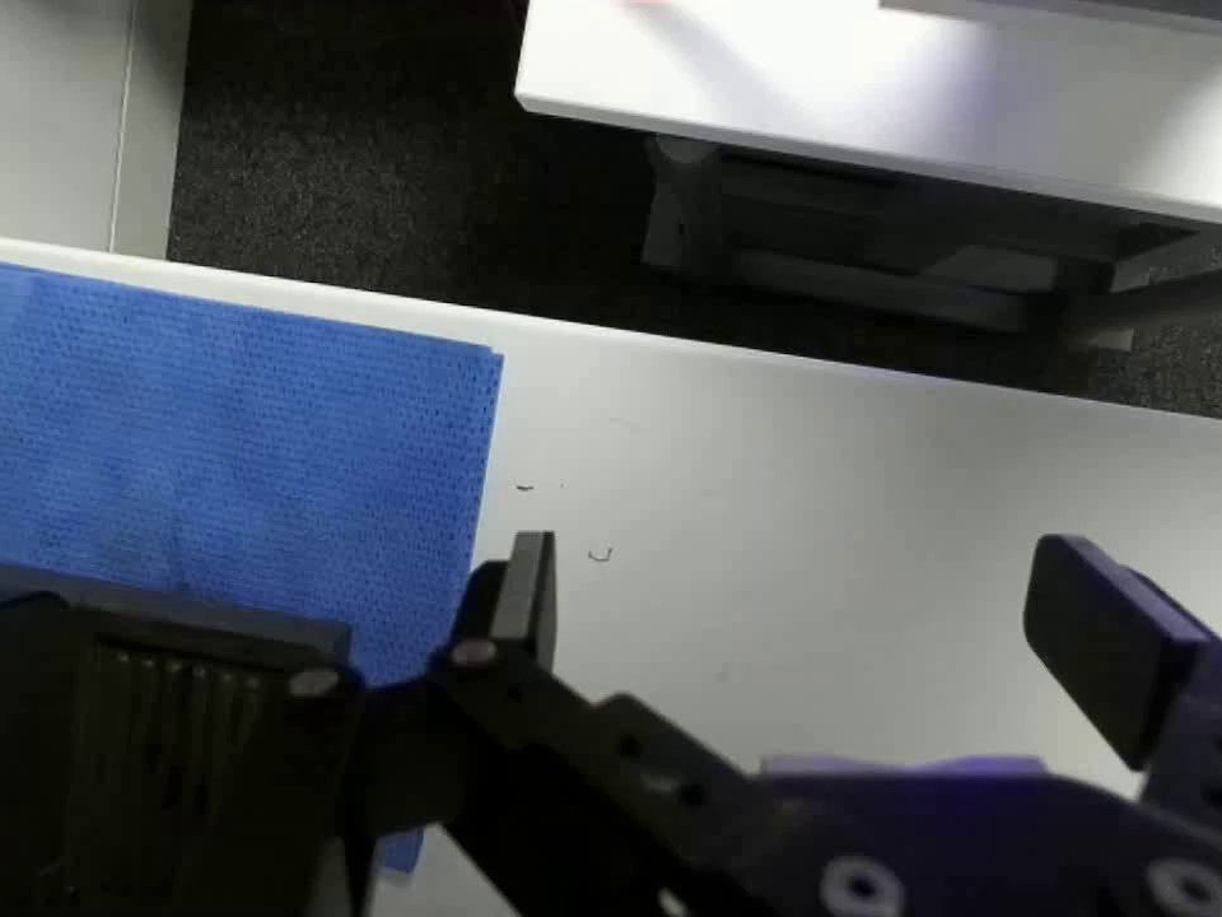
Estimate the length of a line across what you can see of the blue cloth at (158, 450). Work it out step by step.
True size ≈ 11.5 cm
Opposite edges: (135, 585), (185, 297)
Apparent size = √((185 - 135)² + (585 - 297)²) = 292 px
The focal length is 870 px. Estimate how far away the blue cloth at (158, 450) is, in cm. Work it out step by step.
Distance from the camera = focal length · true size / apparent size = 870 · 11.5 / 292 = 34.3 cm
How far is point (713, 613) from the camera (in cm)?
31.2
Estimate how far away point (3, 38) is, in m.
1.046
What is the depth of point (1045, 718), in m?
0.297
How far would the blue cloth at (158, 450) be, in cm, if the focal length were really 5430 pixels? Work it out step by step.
Distance from the camera = focal length · true size / apparent size = 5430 · 11.5 / 292 = 213.9 cm
